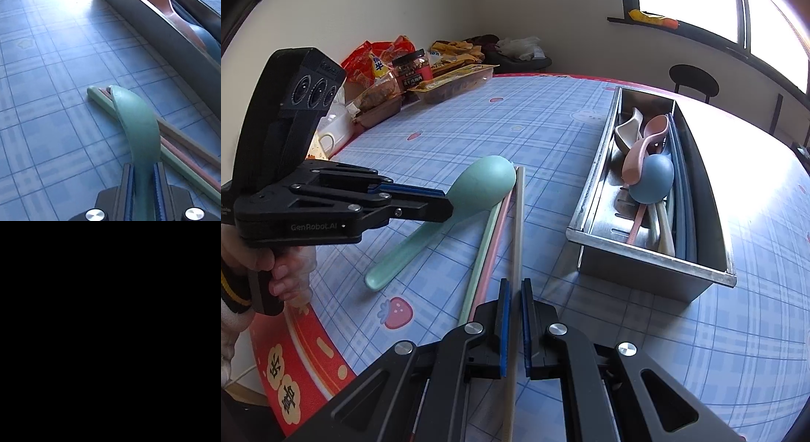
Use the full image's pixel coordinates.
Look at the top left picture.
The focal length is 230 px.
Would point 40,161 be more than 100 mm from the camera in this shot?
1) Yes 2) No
1) Yes
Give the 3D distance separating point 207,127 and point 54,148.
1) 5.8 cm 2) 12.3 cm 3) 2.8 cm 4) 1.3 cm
2) 12.3 cm
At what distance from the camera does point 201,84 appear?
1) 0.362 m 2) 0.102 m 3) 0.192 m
3) 0.192 m
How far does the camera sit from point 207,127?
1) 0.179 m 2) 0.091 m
1) 0.179 m
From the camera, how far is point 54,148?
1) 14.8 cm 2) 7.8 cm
1) 14.8 cm
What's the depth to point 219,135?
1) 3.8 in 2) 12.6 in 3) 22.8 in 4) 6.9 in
4) 6.9 in
